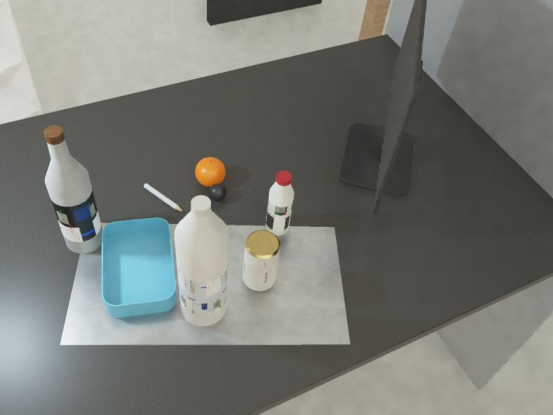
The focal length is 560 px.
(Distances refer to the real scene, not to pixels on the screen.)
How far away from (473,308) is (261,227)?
470mm

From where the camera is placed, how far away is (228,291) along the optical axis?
3.670 feet

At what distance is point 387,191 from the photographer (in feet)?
4.318

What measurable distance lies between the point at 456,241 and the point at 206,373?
61.8 centimetres

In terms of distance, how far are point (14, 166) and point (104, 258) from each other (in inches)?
14.25

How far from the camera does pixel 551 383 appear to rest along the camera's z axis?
6.317ft

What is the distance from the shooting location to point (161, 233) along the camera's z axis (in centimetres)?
119.1

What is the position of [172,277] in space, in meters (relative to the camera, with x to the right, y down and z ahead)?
(-0.207, 0.140, 1.124)

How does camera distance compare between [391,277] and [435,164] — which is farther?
[435,164]

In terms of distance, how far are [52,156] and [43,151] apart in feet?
1.270

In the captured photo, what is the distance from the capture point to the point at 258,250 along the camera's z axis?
1.040m

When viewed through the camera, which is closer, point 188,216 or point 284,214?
point 188,216

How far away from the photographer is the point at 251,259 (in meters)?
1.047

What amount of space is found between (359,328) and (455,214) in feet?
1.290

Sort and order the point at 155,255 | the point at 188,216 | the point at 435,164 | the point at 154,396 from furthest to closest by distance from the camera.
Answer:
the point at 435,164, the point at 155,255, the point at 154,396, the point at 188,216

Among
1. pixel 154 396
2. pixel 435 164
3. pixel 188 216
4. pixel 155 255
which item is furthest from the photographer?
pixel 435 164

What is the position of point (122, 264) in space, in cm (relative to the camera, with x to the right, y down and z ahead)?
(-31.1, 11.5, 113.4)

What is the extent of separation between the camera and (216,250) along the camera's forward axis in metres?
0.893

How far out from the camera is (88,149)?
1333 millimetres

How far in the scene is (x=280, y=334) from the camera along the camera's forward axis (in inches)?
42.08

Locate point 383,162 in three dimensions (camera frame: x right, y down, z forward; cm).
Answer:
(22.3, -9.4, 117.2)

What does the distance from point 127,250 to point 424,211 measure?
0.666m

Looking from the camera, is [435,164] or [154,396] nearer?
[154,396]
